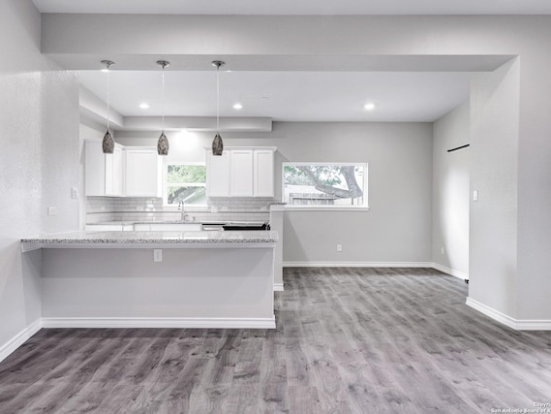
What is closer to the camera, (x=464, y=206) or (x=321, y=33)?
(x=321, y=33)

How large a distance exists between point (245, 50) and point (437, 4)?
1635 mm

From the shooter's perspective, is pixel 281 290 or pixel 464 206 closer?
pixel 281 290

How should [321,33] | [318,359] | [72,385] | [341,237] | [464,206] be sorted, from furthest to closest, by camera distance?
[341,237] > [464,206] > [321,33] > [318,359] > [72,385]

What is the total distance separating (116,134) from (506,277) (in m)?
6.34

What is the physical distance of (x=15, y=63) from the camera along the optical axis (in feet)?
9.31

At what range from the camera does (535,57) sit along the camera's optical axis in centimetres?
345

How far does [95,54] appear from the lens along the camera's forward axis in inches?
128

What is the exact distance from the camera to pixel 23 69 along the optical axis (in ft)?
9.64

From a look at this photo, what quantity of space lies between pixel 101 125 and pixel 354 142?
14.7ft

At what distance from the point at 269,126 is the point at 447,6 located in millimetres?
3787

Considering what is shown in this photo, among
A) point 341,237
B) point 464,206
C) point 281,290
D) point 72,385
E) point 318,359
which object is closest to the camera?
point 72,385

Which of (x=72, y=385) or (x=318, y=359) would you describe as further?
(x=318, y=359)

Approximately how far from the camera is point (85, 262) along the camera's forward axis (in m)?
3.37

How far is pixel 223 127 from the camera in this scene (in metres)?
6.65

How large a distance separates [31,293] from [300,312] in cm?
252

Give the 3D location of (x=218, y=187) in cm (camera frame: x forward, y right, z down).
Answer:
(659, -101, -34)

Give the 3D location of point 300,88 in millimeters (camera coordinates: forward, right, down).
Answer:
(5102, 336, -1595)

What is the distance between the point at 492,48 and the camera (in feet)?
11.1

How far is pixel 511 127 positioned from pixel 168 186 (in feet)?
17.8

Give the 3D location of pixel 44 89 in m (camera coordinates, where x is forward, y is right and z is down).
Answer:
(3.26, -2.04, -1.03)

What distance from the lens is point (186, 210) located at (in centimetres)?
689

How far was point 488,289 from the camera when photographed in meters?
3.91
